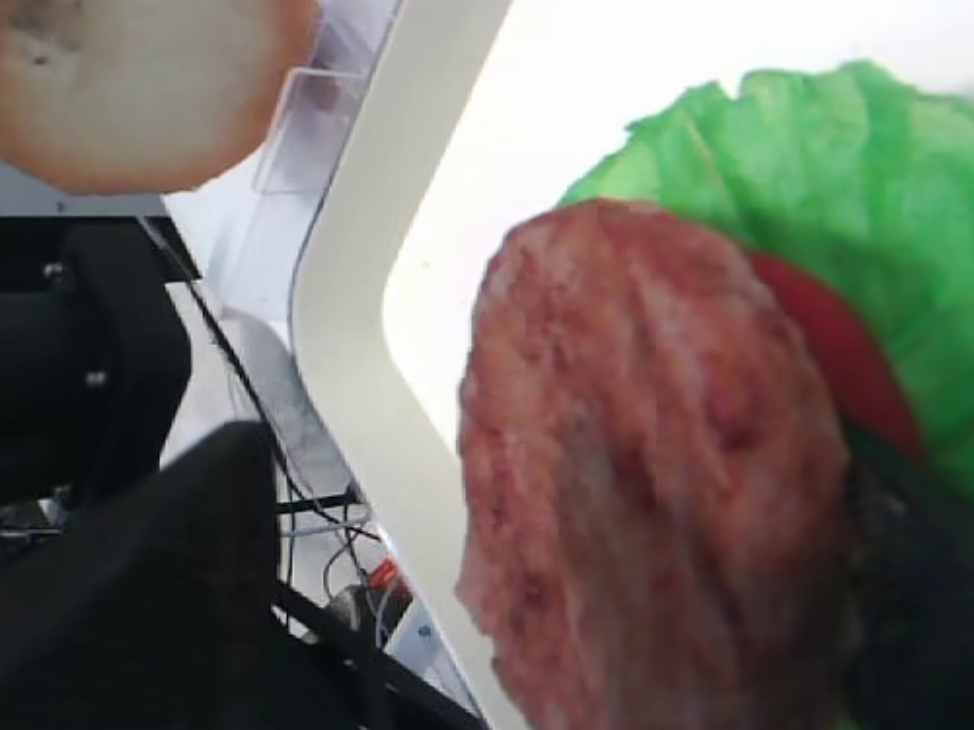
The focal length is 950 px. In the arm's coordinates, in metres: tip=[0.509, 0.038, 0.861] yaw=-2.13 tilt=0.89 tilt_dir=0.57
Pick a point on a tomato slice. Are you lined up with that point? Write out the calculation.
Tomato slice: at (867, 392)
Spot straight below the gripper: (553, 476)
Offset right in the image ≈ 0.024 m
Offset up in the image ≈ 0.010 m
Image right, in the arm's axes = (cos(yaw), sin(yaw)) = (cos(-2.13), sin(-2.13)) = (-0.531, -0.848)
Image up, in the arm's axes = (-sin(yaw), cos(yaw)) = (0.848, -0.531)
Move = offset right × image right + offset up × image up = 0.024 × (-0.531, -0.848) + 0.010 × (0.848, -0.531) = (-0.004, -0.026) m
New position = tip + move = (0.509, 0.038) + (-0.004, -0.026) = (0.505, 0.012) m
Length of the move = √((-0.004)² + (-0.026)²) = 0.026 m
Lined up (within 0.02 m)? 0.026 ≥ 0.02, so no
